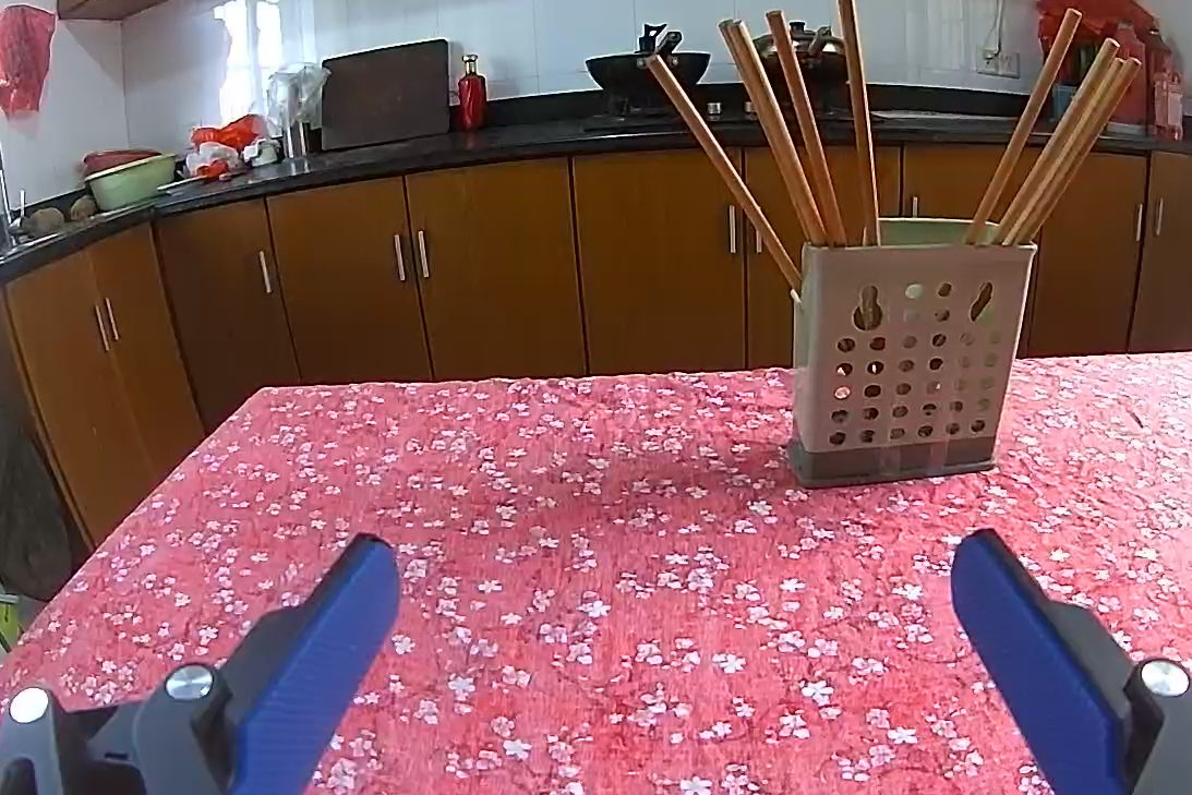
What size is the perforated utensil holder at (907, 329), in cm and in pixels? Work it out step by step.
Real span ~ 15.2 cm
Edge pixels: (908, 478), (917, 219)
Span in the image = sqrt((917 - 908)**2 + (478 - 219)**2) = 259 px
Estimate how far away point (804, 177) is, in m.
0.30
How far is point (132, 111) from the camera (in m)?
1.68
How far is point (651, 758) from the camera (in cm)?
21.1
